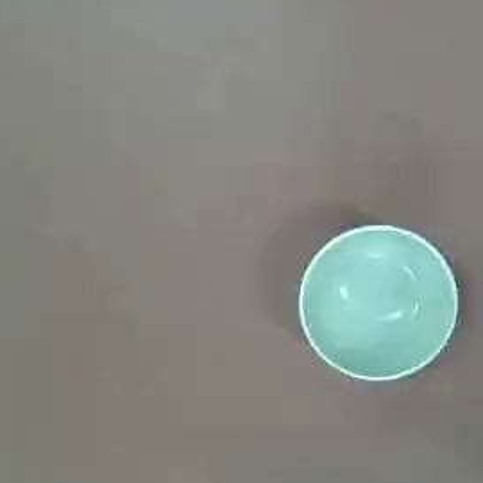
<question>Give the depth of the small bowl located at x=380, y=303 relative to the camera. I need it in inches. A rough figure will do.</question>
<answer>22 in.</answer>
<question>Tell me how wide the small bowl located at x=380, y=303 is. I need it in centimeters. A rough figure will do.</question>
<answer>12 cm.</answer>
